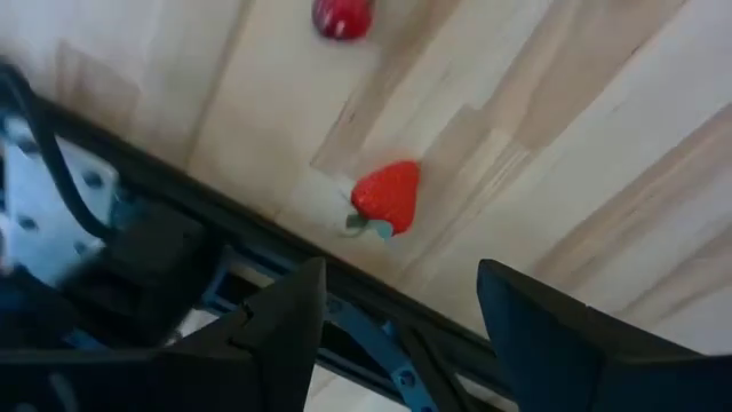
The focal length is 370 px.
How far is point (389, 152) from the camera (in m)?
0.191
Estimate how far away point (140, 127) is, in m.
0.193
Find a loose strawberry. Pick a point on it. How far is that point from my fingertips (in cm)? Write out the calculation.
Where the fingertips would meet: at (403, 274), depth: about 11.0 cm
Loose strawberry: at (387, 196), depth: about 18.4 cm
Ahead = object depth - fingertip depth = 18.4 - 11.0 = 7.4 cm
Right of the fingertips: about -0.1 cm
Down from the fingertips: about -2.6 cm
Total distance = sqrt(ahead^2 + right^2 + down^2) = sqrt(7.4^2 + (-0.1)^2 + (-2.6)^2) = 7.8 cm
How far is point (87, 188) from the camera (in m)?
0.184
